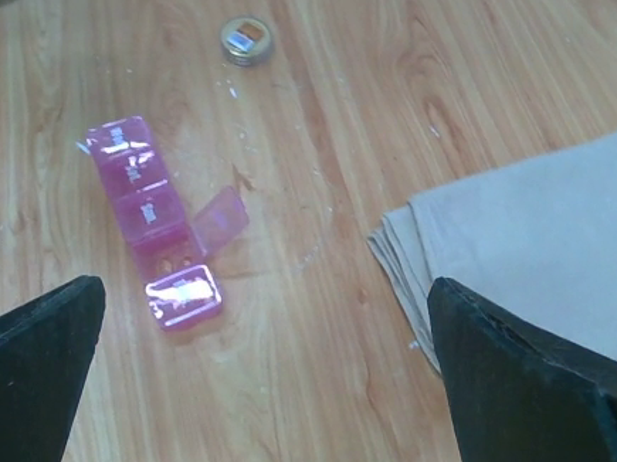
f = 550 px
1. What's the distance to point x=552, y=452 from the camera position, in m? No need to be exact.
About 0.08 m.
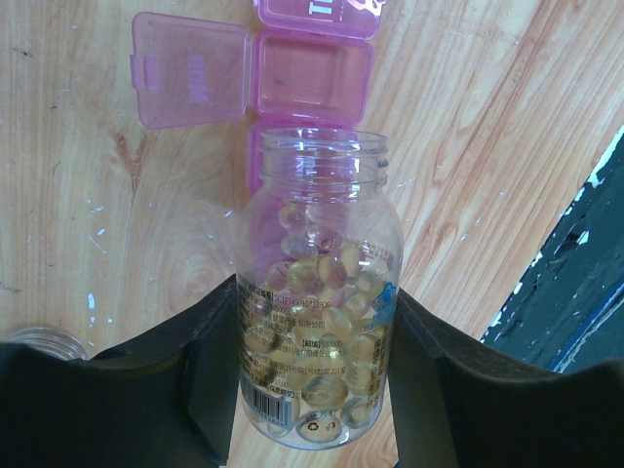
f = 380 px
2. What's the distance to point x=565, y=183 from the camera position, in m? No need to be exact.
About 0.18 m.
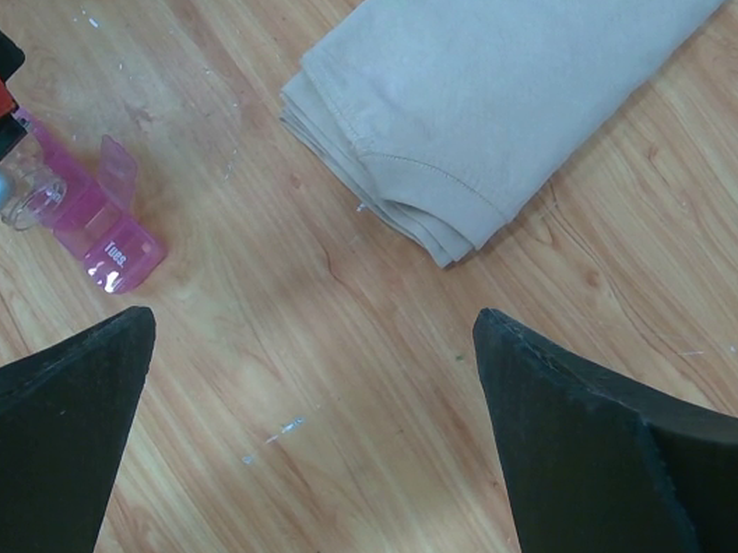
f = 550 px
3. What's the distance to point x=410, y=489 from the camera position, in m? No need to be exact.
About 0.31 m.
